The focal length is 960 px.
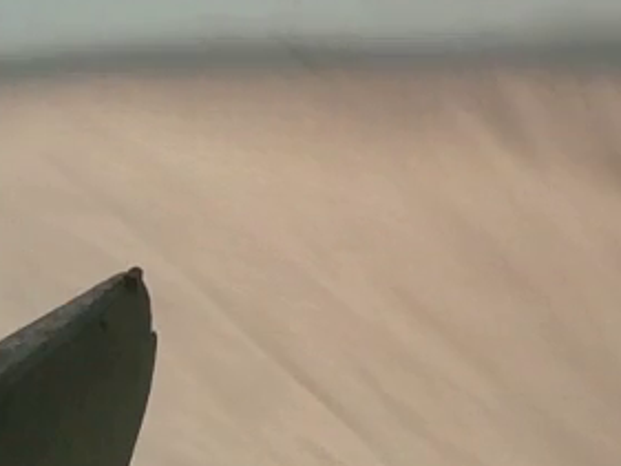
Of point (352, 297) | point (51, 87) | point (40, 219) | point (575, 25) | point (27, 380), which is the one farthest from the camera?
point (40, 219)

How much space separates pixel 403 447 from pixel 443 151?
0.105 metres

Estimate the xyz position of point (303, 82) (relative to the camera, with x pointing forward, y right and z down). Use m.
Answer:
(0.215, -0.001, -0.034)

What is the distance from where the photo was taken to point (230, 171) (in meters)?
0.251

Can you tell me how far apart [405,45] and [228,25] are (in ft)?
0.172

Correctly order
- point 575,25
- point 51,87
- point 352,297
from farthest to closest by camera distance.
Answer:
point 51,87
point 352,297
point 575,25

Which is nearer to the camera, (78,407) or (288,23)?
(78,407)

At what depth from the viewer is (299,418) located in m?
0.299

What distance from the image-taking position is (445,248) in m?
0.212

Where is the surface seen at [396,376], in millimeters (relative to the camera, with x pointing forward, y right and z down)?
(253, 23, 38)

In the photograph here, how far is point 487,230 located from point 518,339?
29 mm

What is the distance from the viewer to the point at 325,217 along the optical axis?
23.5 cm

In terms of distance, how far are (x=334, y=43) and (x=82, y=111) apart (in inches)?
4.36

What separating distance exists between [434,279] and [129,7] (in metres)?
0.104

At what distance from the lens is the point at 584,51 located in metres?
0.162

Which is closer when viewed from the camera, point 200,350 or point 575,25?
point 575,25

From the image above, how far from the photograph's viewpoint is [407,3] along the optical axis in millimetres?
183

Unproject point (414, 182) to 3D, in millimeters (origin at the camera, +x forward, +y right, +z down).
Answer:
(207, 23, -11)

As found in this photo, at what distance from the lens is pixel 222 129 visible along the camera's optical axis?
0.805 feet

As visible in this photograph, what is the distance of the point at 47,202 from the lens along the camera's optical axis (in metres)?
0.334

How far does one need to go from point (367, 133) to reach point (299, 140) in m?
0.023

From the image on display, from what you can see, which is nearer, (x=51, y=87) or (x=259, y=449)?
(x=51, y=87)

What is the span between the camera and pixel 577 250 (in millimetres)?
187
